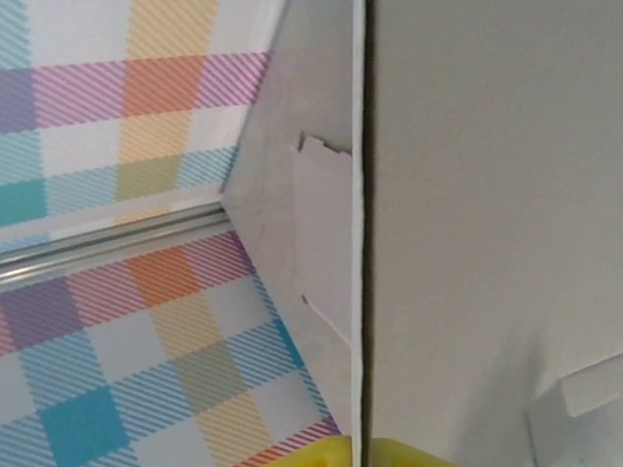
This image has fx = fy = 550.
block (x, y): Block not visible.
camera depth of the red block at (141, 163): No red block visible.
